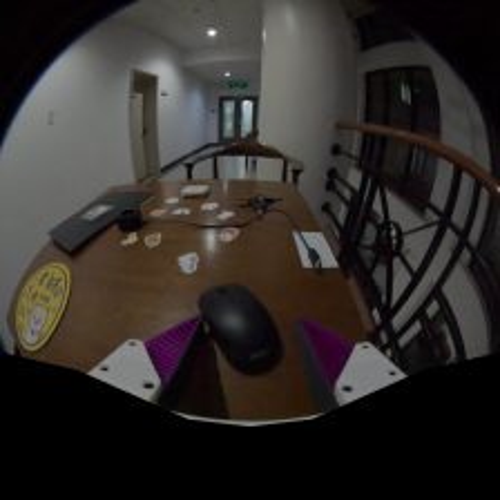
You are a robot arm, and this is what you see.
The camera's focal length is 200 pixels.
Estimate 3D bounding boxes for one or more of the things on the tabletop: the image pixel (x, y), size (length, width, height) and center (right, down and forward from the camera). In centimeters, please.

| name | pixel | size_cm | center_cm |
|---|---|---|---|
| black computer mouse | [239, 324] | [9.0, 5.3, 3.7] | [-1.0, 7.7, 17.9] |

